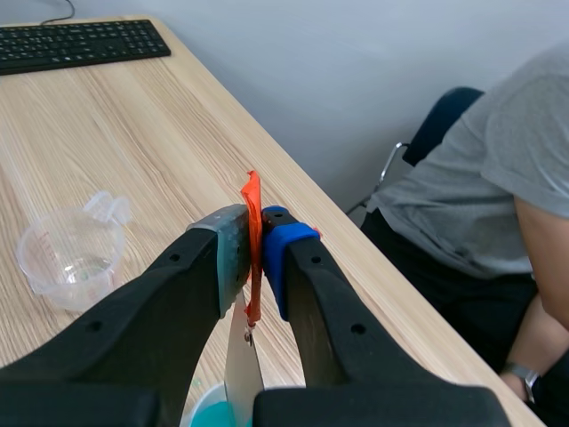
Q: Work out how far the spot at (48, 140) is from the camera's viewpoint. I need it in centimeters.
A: 51.1
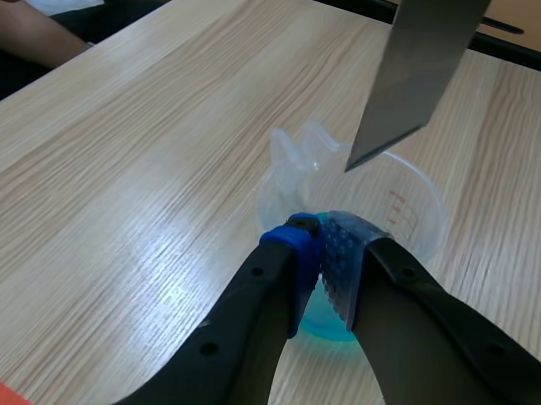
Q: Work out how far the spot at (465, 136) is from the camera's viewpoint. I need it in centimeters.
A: 36.6
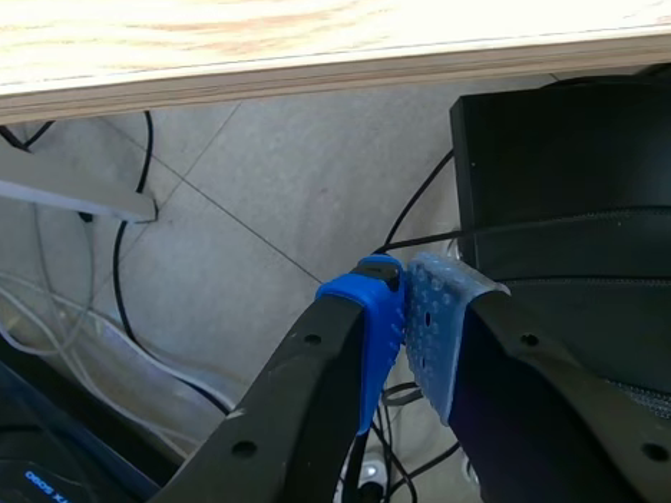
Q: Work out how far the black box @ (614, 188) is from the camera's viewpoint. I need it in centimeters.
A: 31.0
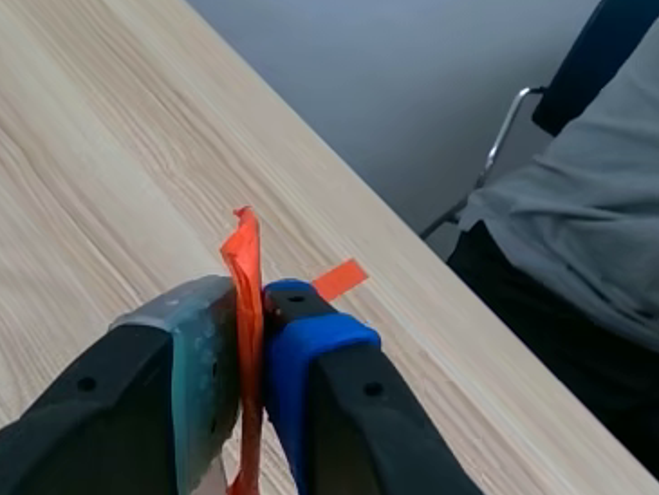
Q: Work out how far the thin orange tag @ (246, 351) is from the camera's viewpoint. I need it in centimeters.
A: 12.2
